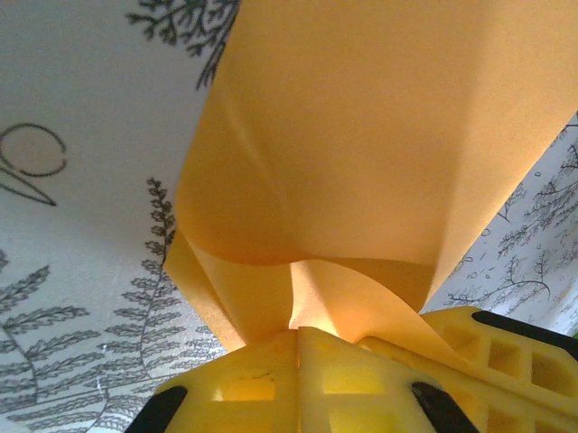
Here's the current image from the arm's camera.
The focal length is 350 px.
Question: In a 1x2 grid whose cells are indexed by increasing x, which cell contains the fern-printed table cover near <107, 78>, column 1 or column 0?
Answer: Column 0

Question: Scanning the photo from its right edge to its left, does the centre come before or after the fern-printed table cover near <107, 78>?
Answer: Before

